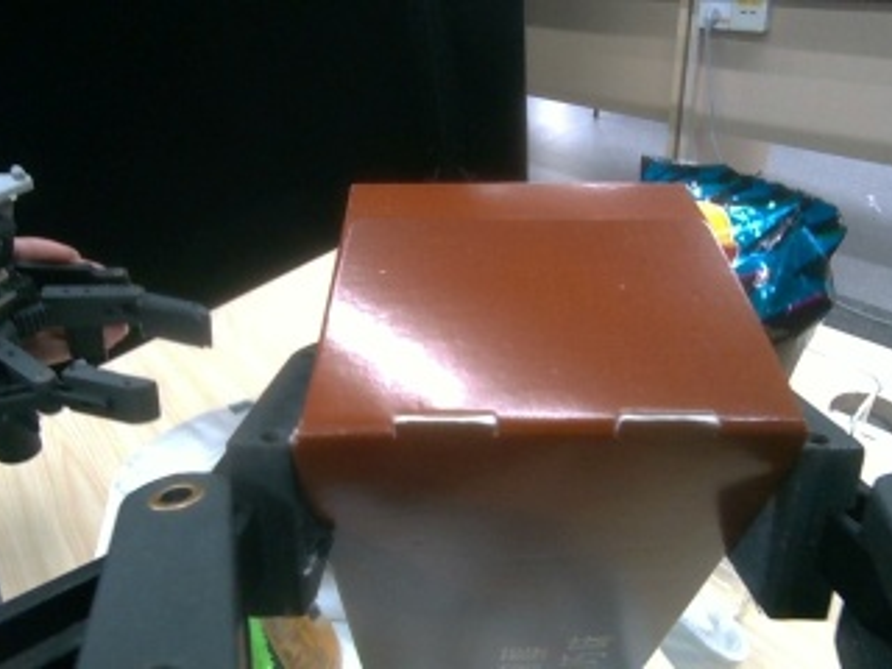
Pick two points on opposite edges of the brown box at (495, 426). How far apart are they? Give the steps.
Real size ≈ 5.5 cm
Edge pixels: (302, 426), (804, 426)
Size in the image = 804 − 302 = 502 px
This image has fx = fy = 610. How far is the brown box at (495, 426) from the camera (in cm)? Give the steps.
Depth = focal length × real size ÷ size in the image = 610 × 5.5 ÷ 502 = 6.7 cm
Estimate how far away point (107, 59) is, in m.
1.116
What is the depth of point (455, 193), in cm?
9.8
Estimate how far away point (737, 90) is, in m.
1.508
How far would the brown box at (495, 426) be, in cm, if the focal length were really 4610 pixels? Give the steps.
Depth = focal length × real size ÷ size in the image = 4610 × 5.5 ÷ 502 = 50.5 cm
